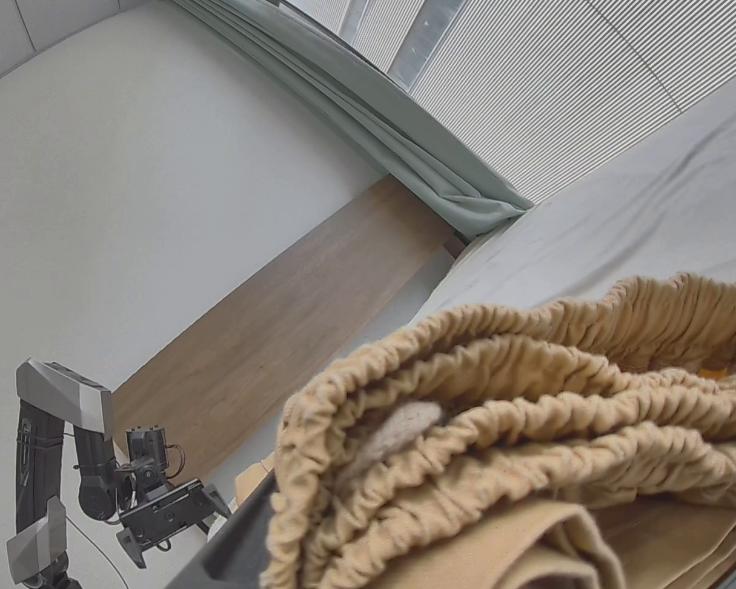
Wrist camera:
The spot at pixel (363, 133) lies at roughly 1.22m from the camera.
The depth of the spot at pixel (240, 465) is 0.83m.
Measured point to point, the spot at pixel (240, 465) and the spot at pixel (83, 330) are 0.69m apart.
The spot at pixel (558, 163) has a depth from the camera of 0.95m.
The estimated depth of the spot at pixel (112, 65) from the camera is 1.05m.
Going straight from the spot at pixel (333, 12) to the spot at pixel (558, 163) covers 1.10m.
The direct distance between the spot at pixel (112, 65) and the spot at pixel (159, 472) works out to 1.88m.
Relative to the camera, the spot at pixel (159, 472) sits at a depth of 0.29m.
